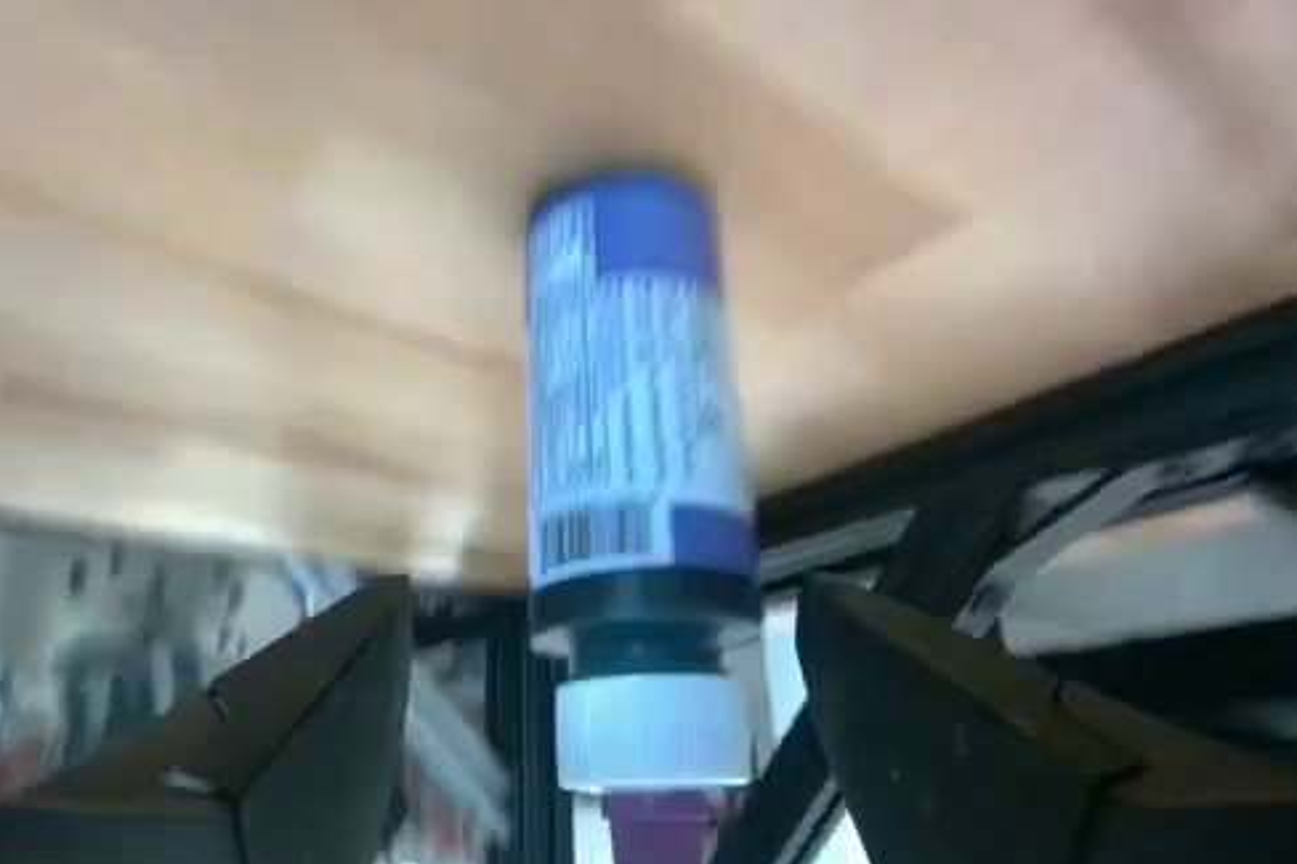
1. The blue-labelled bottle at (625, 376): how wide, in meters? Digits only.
0.03
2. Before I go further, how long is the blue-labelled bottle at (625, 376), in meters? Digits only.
0.10
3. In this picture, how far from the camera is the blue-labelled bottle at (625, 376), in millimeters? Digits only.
134
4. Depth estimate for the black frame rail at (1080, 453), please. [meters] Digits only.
0.22
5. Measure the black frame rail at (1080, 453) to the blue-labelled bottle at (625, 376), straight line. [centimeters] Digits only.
15
